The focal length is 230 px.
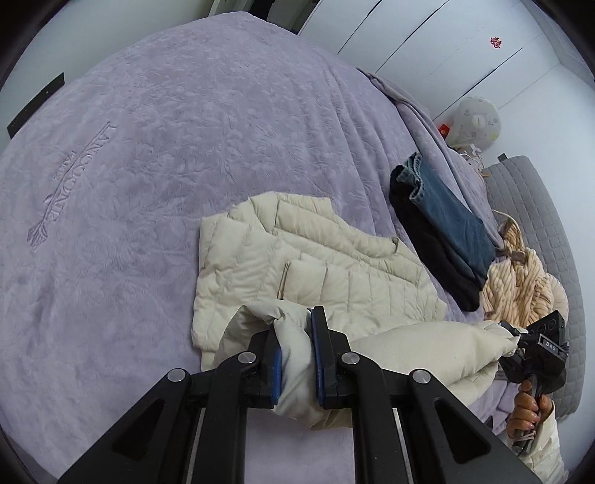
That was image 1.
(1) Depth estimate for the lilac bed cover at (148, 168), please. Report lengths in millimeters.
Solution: 275 millimeters
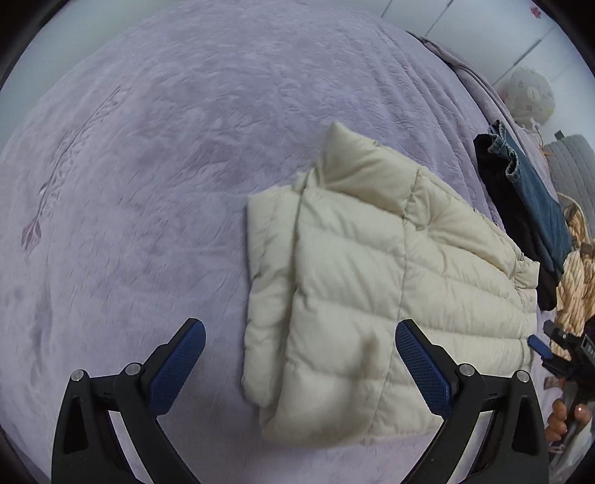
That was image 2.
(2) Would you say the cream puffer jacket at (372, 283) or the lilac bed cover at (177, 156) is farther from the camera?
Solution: The lilac bed cover
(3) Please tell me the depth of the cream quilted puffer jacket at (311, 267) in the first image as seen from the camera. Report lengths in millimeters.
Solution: 312 millimeters
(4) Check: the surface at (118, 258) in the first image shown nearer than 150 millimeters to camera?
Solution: Nope
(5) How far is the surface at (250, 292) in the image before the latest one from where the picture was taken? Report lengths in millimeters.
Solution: 266 millimeters
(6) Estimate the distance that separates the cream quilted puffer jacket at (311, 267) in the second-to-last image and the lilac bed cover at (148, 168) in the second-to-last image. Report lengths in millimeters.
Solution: 289 millimeters
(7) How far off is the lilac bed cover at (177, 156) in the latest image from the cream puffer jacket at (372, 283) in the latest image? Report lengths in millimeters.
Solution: 202 millimeters
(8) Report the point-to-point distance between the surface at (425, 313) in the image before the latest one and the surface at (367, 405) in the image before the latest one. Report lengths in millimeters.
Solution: 438 millimeters
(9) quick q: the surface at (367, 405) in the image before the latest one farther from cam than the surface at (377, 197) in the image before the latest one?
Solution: Nope
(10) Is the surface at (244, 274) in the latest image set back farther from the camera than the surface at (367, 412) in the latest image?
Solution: Yep
